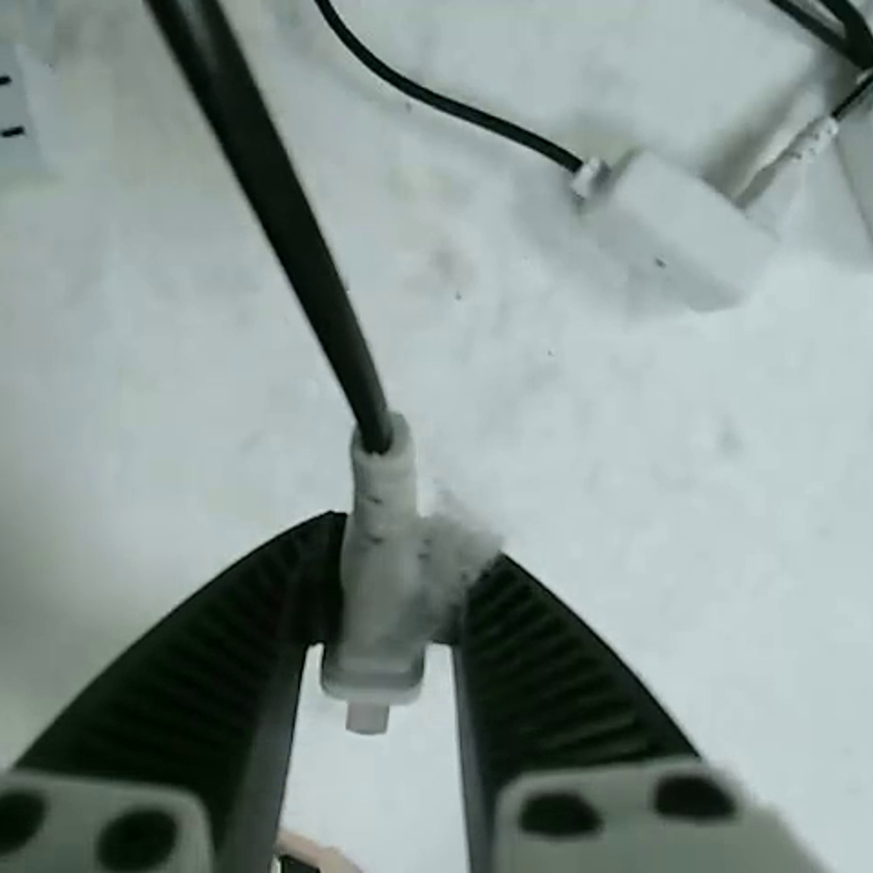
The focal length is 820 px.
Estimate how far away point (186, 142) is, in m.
0.222
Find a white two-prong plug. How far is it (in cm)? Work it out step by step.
Pixel: (377, 488)
Opposite edges: (340, 567), (473, 585)
Size in pixels = √((473 - 340)² + (585 - 567)²) = 134 px
True size ≈ 2.0 cm
Depth = focal length × true size / size in pixels = 820 × 2.0 / 134 = 12.2 cm
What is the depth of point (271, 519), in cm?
24.4
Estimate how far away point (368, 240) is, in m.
0.232
